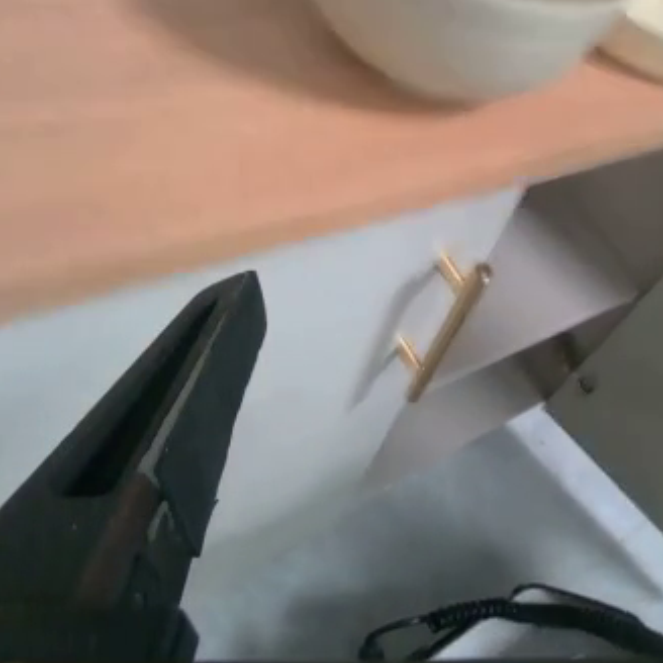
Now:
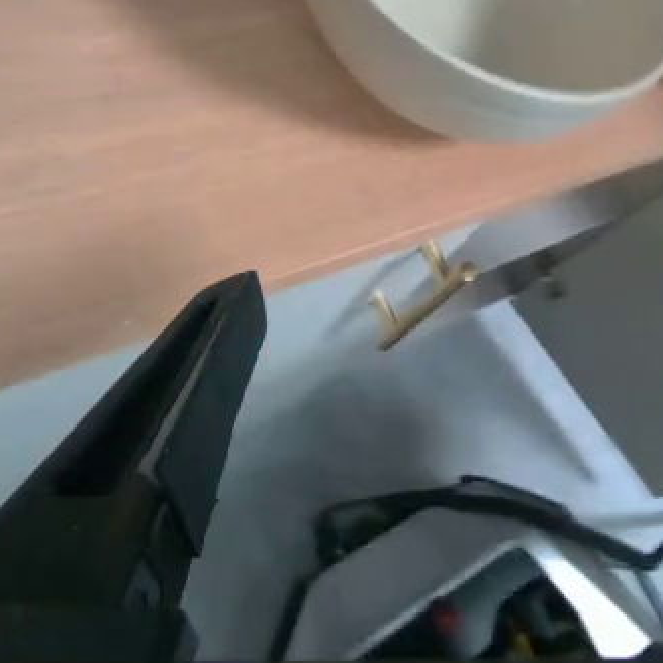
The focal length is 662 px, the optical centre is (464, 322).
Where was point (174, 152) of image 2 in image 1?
[191, 114]
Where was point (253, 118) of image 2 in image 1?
[262, 93]
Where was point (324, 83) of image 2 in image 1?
[324, 72]
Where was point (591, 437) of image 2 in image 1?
[651, 546]
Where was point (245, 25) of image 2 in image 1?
[253, 33]
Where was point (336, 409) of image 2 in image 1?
[378, 535]
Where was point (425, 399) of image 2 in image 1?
[470, 518]
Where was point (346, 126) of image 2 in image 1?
[346, 100]
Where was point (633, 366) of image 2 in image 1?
out of view
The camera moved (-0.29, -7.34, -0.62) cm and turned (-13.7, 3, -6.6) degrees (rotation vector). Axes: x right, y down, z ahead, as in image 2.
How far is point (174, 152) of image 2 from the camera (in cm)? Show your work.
Match in image 1: (191, 114)
Lens distortion: small
Corrected for the turn = (191, 114) rotated by (13.7, -3, 6.6) degrees = (152, -124)
Parallax in y = -124 − 152 = -276 px
Pixels from centre = -124 − 322 = -446 px
Depth = (focal length × move down − pixels from centre × move ahead) / parallax = (662 × (-7.34) − (-446) × (-0.62)) / (-276) = (-4859.08 − 276.52) / (-276) = -5135.6 / (-276) = 18.6 cm
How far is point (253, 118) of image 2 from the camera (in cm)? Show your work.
Match in image 1: (262, 93)
Lens distortion: small
Corrected for the turn = (262, 93) rotated by (13.7, -3, 6.6) degrees = (236, -139)
Parallax in y = -139 − 118 = -257 px
Pixels from centre = -139 − 322 = -461 px
Depth = (focal length × move down − pixels from centre × move ahead) / parallax = (662 × (-7.34) − (-461) × (-0.62)) / (-257) = (-4859.08 − 285.82) / (-257) = -5144.9 / (-257) = 20.0 cm
